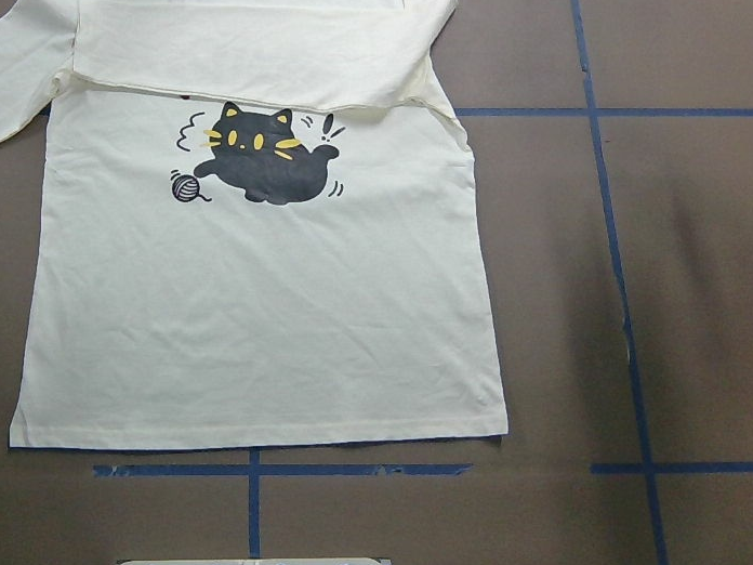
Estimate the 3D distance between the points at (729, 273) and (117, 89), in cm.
72.4
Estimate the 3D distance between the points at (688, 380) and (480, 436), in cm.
23.2
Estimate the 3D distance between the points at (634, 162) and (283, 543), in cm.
57.7
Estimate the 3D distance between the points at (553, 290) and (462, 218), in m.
0.124
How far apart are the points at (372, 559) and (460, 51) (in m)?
0.582
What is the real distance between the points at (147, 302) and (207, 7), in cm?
37.6
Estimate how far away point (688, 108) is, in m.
0.902
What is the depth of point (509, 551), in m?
0.733
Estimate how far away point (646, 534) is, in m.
0.739
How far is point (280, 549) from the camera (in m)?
0.731
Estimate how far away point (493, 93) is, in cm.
90.6
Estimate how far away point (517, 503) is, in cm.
74.8
